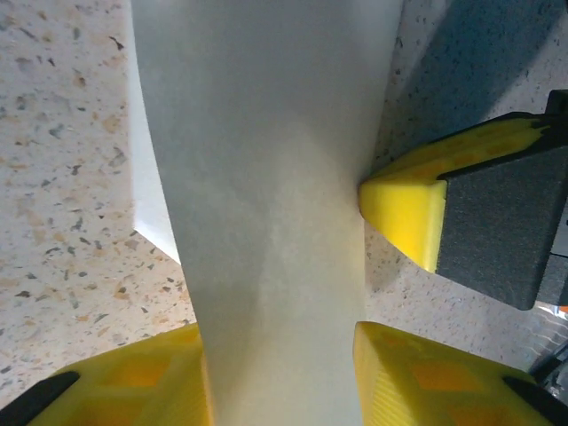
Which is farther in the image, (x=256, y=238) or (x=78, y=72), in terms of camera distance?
(x=256, y=238)

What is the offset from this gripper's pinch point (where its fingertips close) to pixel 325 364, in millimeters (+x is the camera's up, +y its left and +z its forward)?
(-36, -18, 66)

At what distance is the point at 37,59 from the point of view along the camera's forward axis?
0.247 feet

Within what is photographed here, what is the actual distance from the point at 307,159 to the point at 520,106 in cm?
15.6

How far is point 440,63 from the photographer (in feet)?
0.49

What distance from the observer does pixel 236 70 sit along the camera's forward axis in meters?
0.10

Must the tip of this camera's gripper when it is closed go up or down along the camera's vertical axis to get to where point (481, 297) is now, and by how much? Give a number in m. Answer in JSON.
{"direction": "down", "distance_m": 0.027}

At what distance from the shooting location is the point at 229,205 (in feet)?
0.36

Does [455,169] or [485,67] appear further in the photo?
[485,67]

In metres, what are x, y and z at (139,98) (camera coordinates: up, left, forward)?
(0.029, 0.037, 0.088)

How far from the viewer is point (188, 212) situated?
104mm

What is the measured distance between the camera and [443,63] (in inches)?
5.92

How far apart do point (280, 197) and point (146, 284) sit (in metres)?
0.05

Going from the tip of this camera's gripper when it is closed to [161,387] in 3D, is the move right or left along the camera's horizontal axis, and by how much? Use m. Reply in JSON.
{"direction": "left", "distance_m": 0.023}

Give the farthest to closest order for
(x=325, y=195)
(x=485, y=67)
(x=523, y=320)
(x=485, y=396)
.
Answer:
(x=523, y=320), (x=485, y=67), (x=325, y=195), (x=485, y=396)

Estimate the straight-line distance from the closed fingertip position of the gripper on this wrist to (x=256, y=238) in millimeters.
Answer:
38

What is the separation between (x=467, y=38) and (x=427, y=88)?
3.3cm

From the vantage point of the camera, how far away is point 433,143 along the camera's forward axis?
14.8cm

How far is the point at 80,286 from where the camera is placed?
9.4 centimetres

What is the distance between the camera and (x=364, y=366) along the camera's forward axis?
83 millimetres

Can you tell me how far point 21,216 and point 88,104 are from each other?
0.102 ft

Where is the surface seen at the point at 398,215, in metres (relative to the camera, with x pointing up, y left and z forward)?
(-0.001, -0.042, 0.126)

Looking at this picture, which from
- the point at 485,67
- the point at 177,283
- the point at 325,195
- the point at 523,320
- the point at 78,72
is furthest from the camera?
the point at 523,320

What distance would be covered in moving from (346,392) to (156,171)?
148mm

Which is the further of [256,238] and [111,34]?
[256,238]

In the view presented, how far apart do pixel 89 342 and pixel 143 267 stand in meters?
0.03

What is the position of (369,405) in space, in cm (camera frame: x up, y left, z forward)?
(-4.4, -1.9, 7.8)
